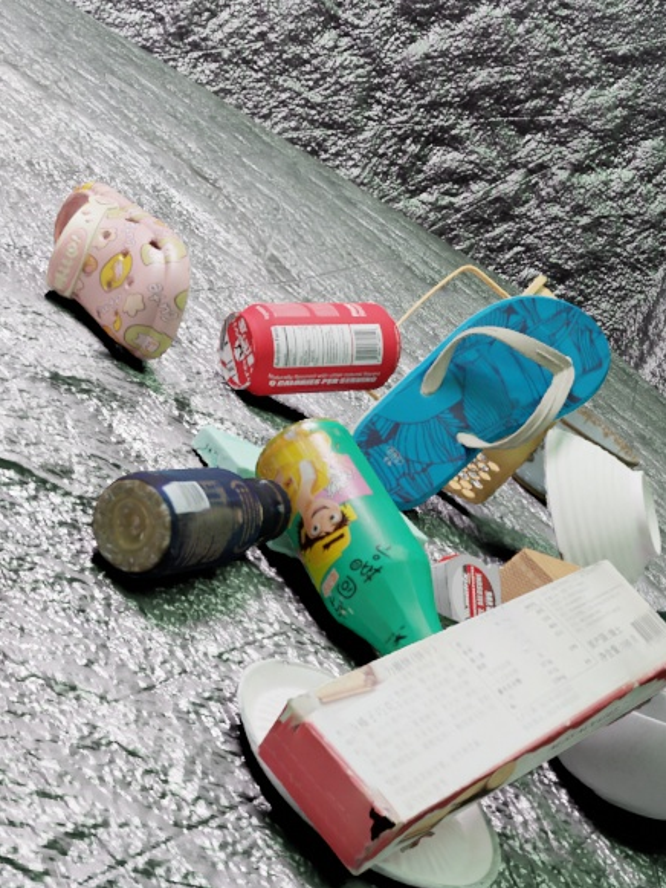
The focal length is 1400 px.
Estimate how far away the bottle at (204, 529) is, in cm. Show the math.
Endpoints: (92, 527), (291, 515)
Physical size ≈ 11.1 cm
Size in the image = √((291 − 92)² + (527 − 515)²) = 199 px
Depth = focal length × physical size / size in the image = 1400 × 11.1 / 199 = 78.1 cm
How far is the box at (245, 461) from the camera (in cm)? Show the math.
Endpoints: (196, 429), (427, 544)
Physical size ≈ 17.8 cm
Size in the image = √((427 − 196)² + (544 − 429)²) = 258 px
Depth = focal length × physical size / size in the image = 1400 × 17.8 / 258 = 96.6 cm
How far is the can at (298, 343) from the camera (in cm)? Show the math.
Endpoints: (218, 350), (401, 350)
Physical size ≈ 15.2 cm
Size in the image = 401 − 218 = 183 px
Depth = focal length × physical size / size in the image = 1400 × 15.2 / 183 = 116.3 cm
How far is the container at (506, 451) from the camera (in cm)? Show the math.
Endpoints: (457, 268), (519, 469)
Physical size ≈ 19.0 cm
Size in the image = √((519 − 457)² + (469 − 268)²) = 210 px
Depth = focal length × physical size / size in the image = 1400 × 19.0 / 210 = 126.7 cm
